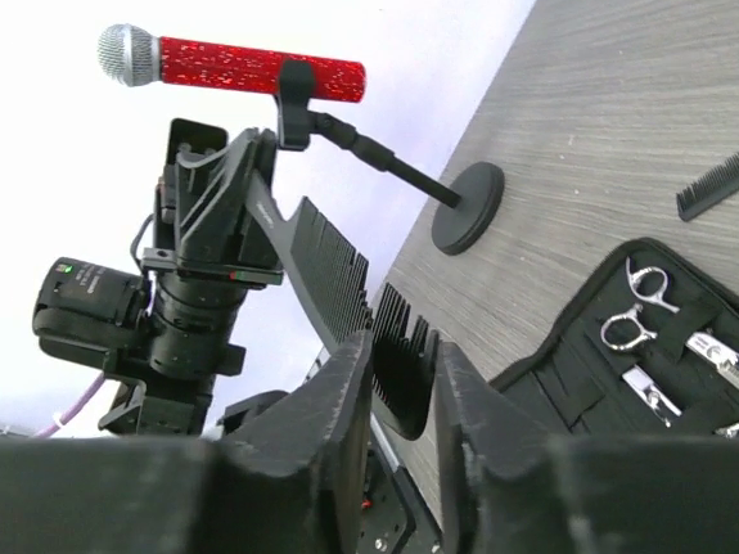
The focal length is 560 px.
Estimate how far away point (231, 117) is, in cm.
68.7
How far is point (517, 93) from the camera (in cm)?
64.2
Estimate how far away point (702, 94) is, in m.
0.389
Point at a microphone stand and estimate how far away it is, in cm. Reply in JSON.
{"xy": [468, 202], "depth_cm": 59.6}
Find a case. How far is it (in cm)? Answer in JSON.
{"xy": [567, 383], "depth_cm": 37.7}
